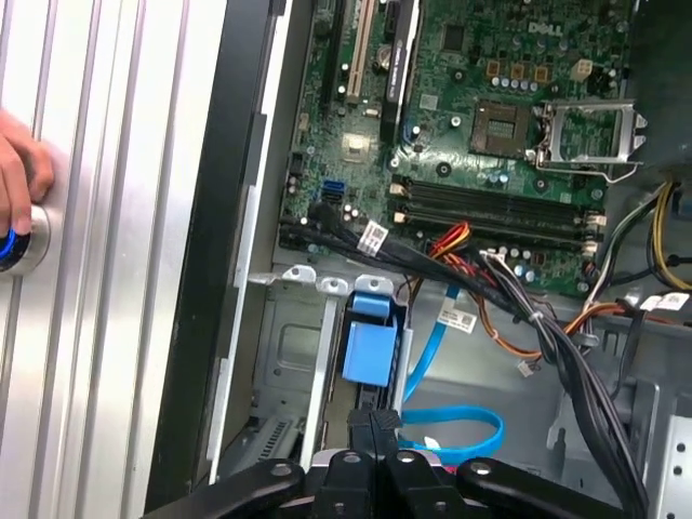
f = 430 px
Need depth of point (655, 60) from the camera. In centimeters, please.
30
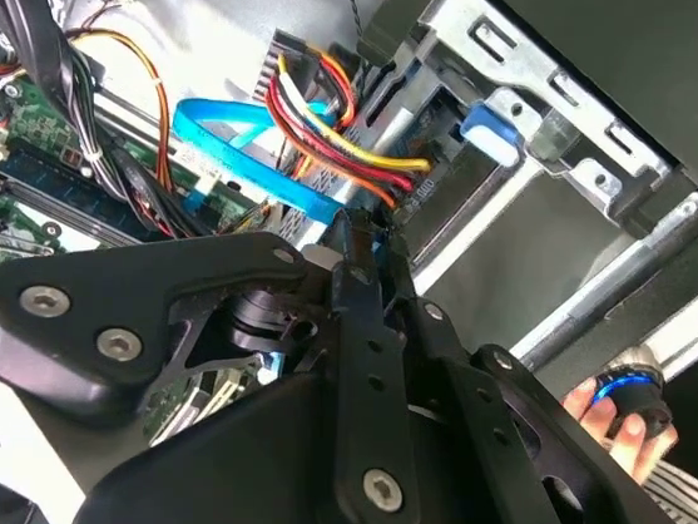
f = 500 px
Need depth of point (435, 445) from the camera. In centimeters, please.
8
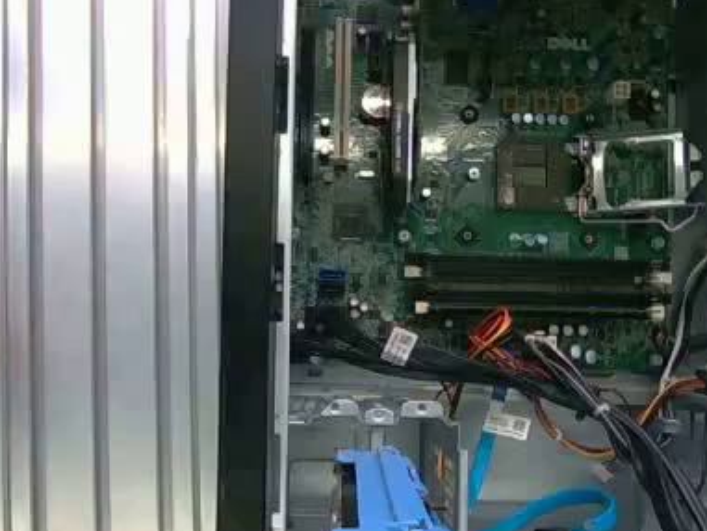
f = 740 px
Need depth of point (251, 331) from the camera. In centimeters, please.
29
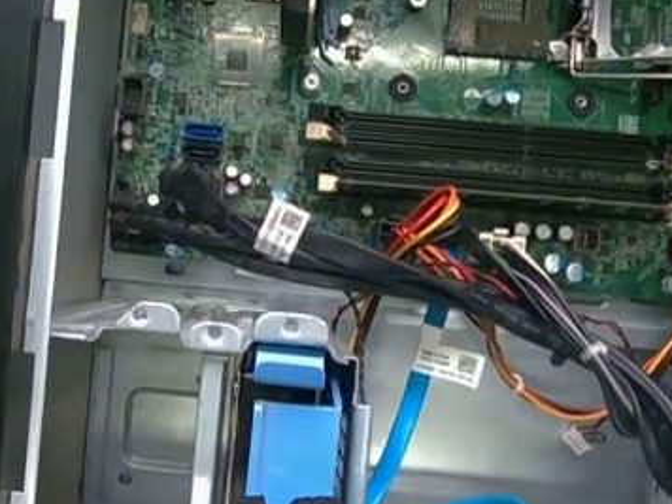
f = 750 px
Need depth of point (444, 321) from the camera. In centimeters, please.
28
